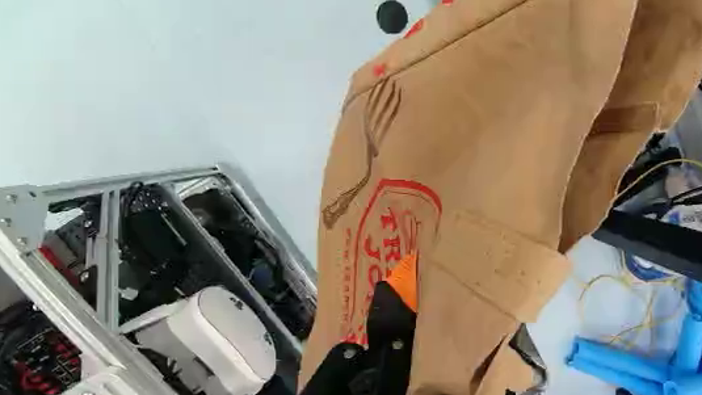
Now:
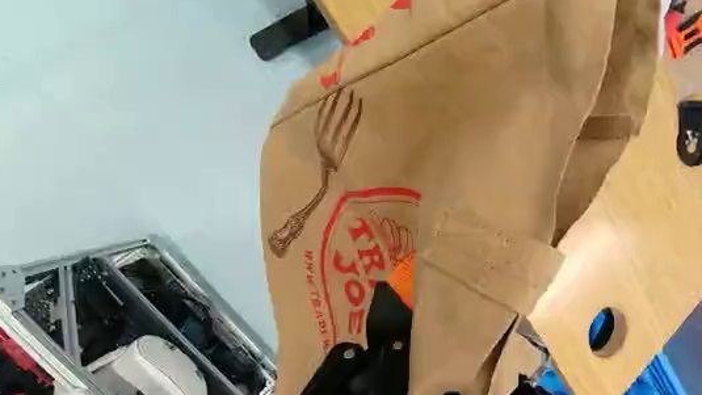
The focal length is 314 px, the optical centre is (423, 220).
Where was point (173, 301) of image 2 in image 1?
[244, 240]
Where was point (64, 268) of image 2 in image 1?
[110, 194]
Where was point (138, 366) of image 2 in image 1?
[196, 327]
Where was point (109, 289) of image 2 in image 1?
[170, 224]
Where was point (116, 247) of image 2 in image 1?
[181, 173]
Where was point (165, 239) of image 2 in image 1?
[237, 170]
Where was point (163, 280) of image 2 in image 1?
[233, 216]
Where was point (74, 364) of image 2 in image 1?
[107, 330]
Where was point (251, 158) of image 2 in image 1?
[333, 81]
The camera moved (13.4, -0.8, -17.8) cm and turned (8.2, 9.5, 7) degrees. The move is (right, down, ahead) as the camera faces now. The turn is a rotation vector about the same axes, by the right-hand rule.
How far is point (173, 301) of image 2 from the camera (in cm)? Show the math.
In image 1: (244, 240)
Lens distortion: small
Without the rotation = (244, 240) rotated by (-8.2, -9.5, -7) degrees = (168, 320)
Shift in y = 320 − 301 = 19 px
Pixels from centre = 320 − 220 = 100 px
Depth = (focal length × move down − pixels from centre × move ahead) ÷ shift = (314 × (-0.8) − 100 × (-17.8)) ÷ 19 = (-251.2 − (-1780)) ÷ 19 = 1528.8 ÷ 19 = 80.5 cm
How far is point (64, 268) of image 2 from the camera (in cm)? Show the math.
In image 1: (110, 194)
Lens distortion: too large to triangulate
Depth by eye ≈ 48.6 cm
